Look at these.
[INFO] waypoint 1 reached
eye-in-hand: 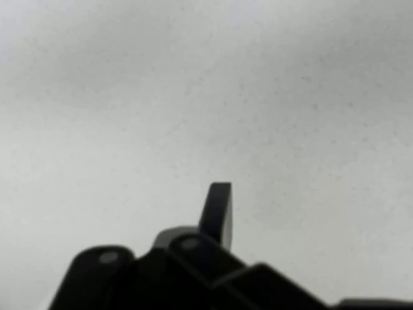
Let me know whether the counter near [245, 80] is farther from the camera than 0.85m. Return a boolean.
False

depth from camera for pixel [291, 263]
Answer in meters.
0.459m.

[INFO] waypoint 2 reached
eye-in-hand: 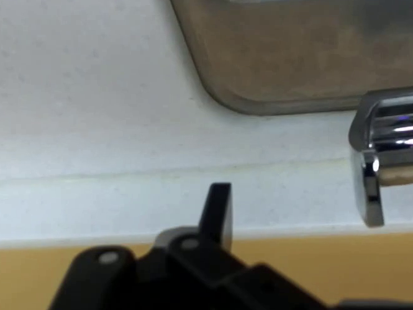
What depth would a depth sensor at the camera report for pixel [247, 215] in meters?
0.326m.

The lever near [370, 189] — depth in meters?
0.195m.

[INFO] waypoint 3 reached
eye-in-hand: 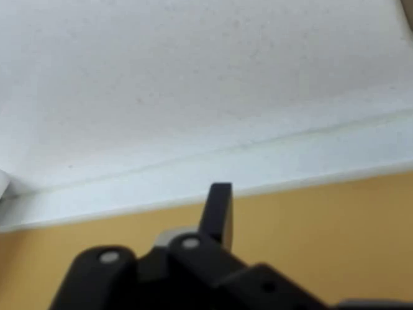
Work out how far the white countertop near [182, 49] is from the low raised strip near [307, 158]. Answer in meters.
0.150m.

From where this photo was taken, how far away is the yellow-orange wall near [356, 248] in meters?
0.347m.

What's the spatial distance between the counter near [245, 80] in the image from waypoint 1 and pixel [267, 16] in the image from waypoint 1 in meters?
0.057m.

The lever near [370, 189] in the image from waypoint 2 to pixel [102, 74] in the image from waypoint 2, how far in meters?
0.170m.

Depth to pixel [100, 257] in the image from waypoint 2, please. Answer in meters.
0.109m.

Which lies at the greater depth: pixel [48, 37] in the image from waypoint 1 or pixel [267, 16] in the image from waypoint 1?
Pixel [48, 37] in the image from waypoint 1.

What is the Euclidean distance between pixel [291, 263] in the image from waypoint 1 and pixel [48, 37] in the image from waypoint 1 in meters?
0.311m.

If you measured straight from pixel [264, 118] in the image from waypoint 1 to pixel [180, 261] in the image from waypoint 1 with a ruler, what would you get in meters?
0.282m.

